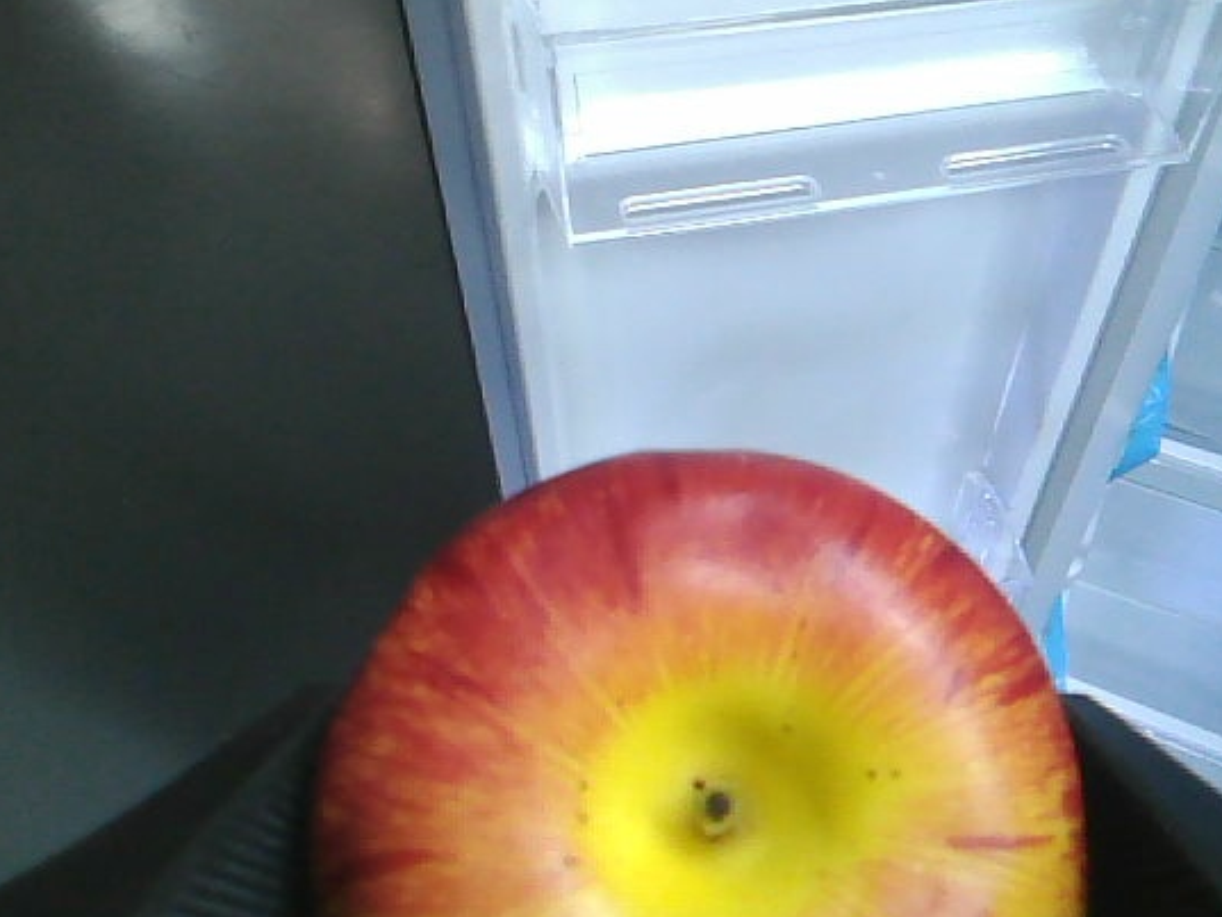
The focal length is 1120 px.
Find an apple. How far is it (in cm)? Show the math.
Location: (697, 786)
Edge pixels: (321, 762), (1075, 762)
Span in the image = 1075 - 321 = 754 px
Real span ≈ 6.7 cm
Depth = focal length × real span / span in the image = 1120 × 6.7 / 754 = 10.0 cm
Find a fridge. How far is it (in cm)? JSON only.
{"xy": [911, 235], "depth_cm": 57.3}
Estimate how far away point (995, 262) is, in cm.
60.4
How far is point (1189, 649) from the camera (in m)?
1.399
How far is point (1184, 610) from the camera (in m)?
1.420
